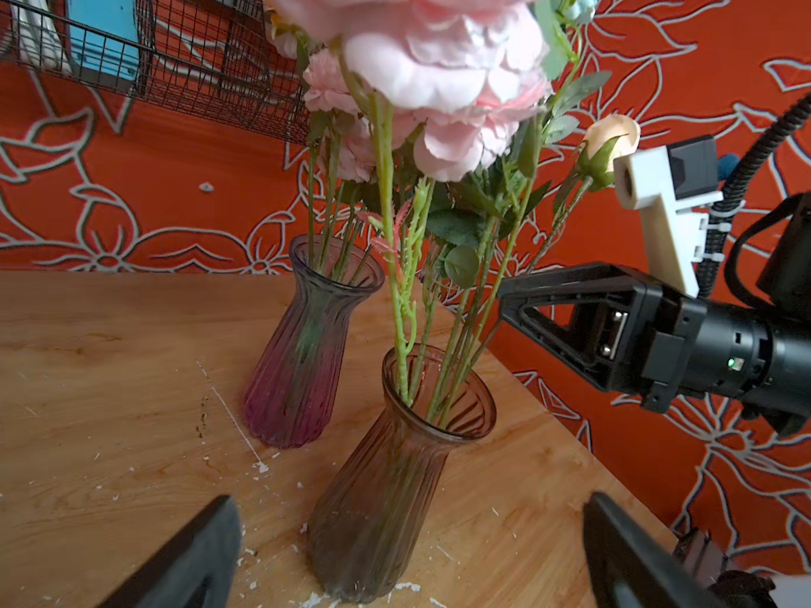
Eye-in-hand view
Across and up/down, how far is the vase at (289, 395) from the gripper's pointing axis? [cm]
12.7 centimetres left / 19.7 centimetres down
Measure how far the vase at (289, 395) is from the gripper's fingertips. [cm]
35.8 centimetres
